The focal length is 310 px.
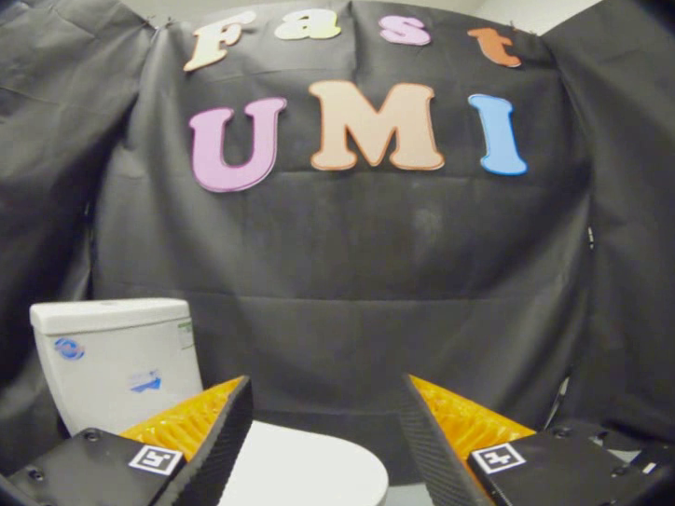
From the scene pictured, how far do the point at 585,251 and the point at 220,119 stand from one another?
1.225m

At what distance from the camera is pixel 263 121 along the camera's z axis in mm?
757

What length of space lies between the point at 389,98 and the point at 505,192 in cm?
43.8

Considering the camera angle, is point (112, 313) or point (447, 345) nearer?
point (112, 313)

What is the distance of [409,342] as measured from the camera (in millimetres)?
730

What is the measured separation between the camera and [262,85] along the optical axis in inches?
29.81

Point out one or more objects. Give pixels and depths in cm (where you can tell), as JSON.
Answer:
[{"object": "toilet lid", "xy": [298, 481]}, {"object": "black cloth wall", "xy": [336, 271], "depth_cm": 75.5}]

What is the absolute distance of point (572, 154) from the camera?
77.7 centimetres

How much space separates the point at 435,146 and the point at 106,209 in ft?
3.219

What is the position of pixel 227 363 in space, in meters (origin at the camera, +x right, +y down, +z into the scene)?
(-0.296, 0.337, 0.728)

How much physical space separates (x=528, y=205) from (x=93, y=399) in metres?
1.135

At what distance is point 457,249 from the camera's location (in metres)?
0.744

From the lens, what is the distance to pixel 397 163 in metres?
0.735

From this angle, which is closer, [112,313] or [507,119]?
[112,313]

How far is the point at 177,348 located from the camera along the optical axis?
546 millimetres

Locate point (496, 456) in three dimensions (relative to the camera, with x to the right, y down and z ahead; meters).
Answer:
(0.046, 0.066, 0.059)

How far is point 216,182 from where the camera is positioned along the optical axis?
0.774m
